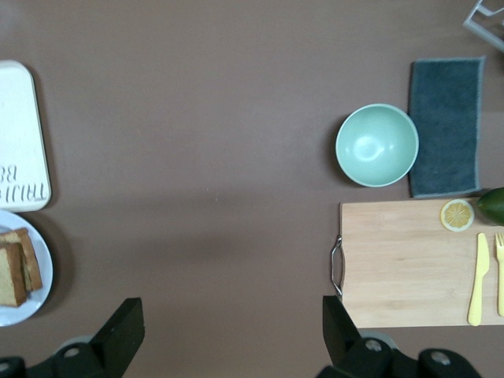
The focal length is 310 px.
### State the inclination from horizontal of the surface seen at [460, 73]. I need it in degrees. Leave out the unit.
0

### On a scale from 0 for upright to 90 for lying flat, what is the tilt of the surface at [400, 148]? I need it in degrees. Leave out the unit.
42

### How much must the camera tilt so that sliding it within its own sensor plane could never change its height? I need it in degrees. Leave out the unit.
5

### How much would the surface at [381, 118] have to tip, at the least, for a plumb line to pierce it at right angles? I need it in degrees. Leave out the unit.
40

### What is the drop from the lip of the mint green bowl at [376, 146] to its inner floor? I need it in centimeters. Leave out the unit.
3.8

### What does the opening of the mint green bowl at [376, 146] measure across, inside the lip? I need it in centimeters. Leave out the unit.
12.4

